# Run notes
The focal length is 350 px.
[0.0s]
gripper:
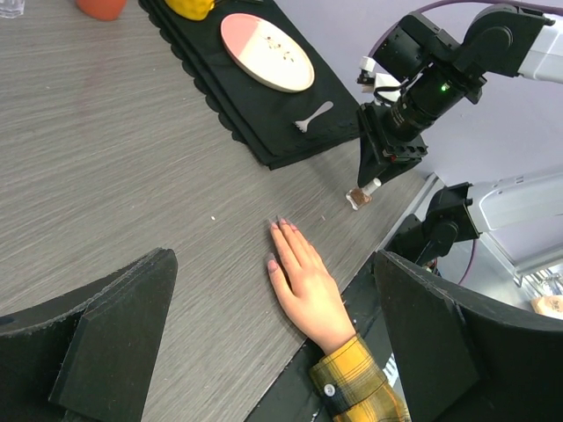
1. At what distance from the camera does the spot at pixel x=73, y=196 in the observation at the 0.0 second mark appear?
It's roughly 36.4 centimetres from the lens.
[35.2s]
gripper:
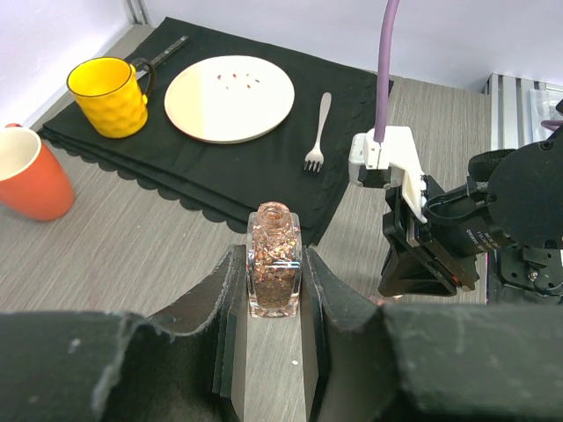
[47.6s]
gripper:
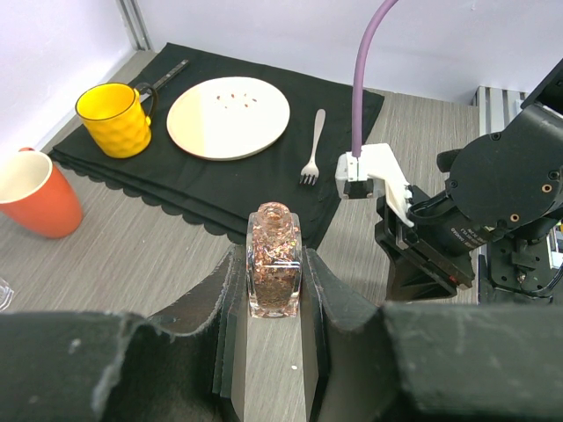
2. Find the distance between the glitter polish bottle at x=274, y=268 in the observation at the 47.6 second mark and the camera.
The camera is 11.8 centimetres from the glitter polish bottle at x=274, y=268 in the observation at the 47.6 second mark.
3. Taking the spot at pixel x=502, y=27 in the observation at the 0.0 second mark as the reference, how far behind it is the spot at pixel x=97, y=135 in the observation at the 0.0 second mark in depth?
The gap is 7.0 centimetres.
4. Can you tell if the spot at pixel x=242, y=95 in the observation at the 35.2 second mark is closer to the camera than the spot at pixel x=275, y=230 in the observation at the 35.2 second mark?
nope
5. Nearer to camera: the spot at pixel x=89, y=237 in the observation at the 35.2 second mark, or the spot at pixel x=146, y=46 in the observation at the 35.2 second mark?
The closer one is the spot at pixel x=89, y=237 in the observation at the 35.2 second mark.
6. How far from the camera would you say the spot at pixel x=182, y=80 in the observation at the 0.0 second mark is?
Roughly 53.9 centimetres from the viewpoint.
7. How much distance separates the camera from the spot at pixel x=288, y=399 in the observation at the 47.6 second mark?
Maybe 35.7 centimetres.
